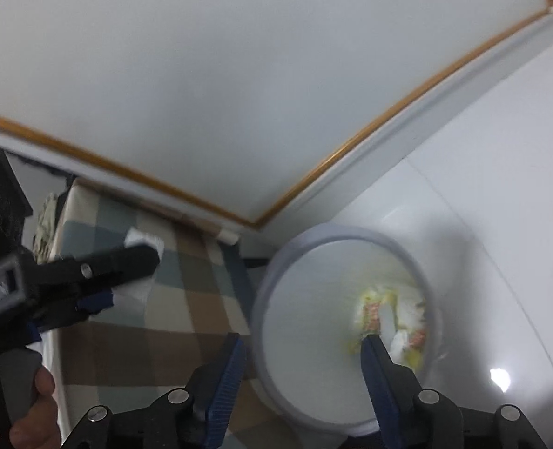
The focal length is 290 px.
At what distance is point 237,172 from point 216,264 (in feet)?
0.477

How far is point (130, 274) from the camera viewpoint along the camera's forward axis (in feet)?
0.393

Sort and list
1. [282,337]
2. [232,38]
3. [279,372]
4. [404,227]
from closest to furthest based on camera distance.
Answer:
[232,38], [279,372], [282,337], [404,227]

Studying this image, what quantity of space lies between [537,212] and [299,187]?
15.51 inches

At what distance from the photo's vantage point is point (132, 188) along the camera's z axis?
33.6 centimetres

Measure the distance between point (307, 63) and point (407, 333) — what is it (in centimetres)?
38.0

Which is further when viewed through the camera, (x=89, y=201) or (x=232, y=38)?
(x=89, y=201)

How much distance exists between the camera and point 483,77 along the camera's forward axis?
37.5cm

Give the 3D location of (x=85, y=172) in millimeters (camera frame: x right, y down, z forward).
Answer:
(-230, -71, 287)

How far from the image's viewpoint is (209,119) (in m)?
0.319

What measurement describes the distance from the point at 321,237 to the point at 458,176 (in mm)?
307

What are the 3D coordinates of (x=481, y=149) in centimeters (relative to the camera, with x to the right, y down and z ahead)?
(34.8, -14.7, 39.7)

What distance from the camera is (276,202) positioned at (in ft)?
1.552

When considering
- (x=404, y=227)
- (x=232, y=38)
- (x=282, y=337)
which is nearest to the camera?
(x=232, y=38)

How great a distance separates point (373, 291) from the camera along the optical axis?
0.413 meters

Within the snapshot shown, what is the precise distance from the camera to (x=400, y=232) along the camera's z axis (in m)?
0.459

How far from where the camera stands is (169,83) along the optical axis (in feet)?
0.868

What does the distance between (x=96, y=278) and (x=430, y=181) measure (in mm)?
495

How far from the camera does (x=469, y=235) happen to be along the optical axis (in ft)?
1.239

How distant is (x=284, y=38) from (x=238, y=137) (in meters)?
0.138

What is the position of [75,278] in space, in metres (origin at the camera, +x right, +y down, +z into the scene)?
(-0.086, 0.019, 0.098)

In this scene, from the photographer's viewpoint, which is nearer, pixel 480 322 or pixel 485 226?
pixel 480 322
